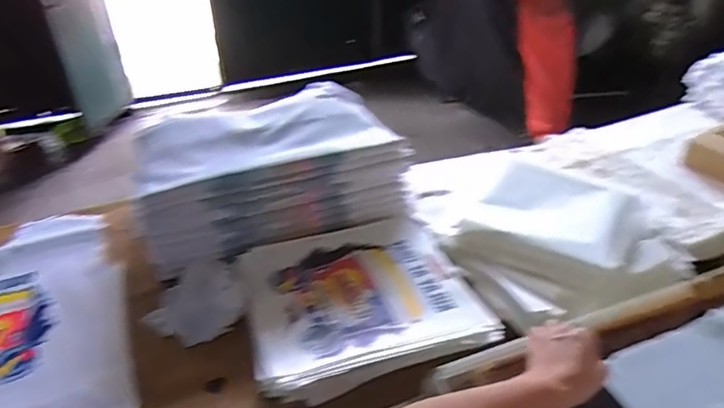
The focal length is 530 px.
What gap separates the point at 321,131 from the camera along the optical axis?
123.8 cm

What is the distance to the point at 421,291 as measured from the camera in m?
0.998

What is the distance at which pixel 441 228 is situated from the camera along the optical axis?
117.5cm

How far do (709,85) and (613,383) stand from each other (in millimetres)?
1562

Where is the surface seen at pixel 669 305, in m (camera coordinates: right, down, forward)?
(0.422, 0.140, 0.734)

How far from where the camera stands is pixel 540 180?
1231 mm

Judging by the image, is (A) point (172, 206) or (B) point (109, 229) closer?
(A) point (172, 206)

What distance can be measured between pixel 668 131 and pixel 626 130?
139 mm

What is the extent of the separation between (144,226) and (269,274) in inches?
10.39

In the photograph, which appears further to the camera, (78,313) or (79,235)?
(79,235)

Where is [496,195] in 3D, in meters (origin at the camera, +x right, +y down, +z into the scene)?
(0.309, -0.019, 1.226)

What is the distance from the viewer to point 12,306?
1.041 metres

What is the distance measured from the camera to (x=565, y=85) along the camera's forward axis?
2.704 meters

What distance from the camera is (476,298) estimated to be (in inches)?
39.44

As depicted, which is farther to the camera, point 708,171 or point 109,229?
point 708,171

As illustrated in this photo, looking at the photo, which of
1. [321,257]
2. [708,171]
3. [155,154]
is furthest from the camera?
[708,171]

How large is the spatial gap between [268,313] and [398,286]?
0.246 metres

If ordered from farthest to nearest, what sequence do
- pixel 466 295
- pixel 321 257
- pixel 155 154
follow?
pixel 155 154 → pixel 321 257 → pixel 466 295

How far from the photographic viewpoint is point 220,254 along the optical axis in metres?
1.113

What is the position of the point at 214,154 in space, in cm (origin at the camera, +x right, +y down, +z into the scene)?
(-31.3, -10.6, 113.4)

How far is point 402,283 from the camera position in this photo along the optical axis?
101.7 centimetres

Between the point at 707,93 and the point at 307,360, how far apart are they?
168.0 centimetres

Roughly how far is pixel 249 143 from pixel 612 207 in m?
0.806
